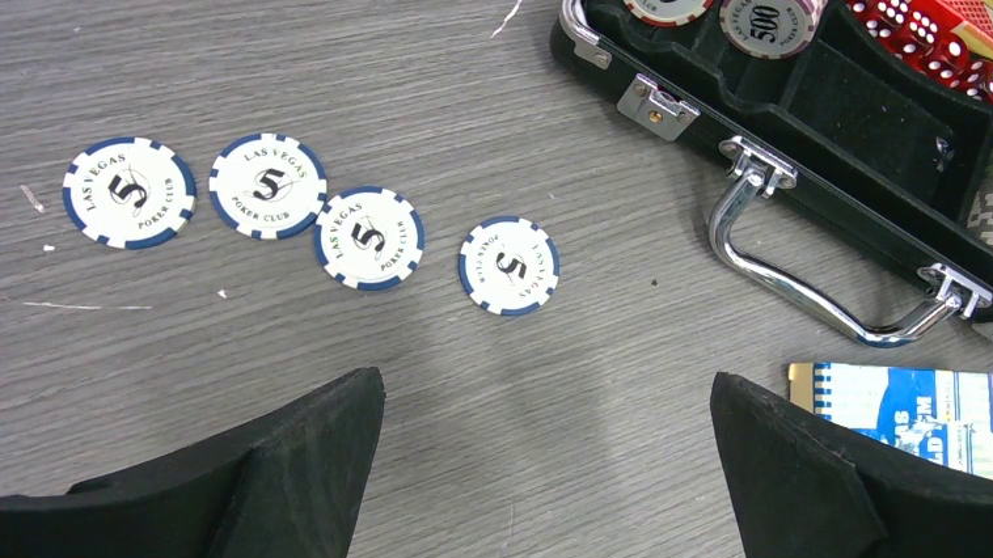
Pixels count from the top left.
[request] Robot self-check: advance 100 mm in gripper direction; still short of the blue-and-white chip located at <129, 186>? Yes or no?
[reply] No.
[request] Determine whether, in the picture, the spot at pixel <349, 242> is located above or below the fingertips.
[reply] Above.
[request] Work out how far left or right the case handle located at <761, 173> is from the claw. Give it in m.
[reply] 0.086 m to the right.
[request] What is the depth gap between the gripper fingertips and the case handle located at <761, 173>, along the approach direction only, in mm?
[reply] 105 mm.
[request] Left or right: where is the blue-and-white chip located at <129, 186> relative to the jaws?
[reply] Left.
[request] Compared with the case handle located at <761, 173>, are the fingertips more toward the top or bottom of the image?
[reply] Bottom.
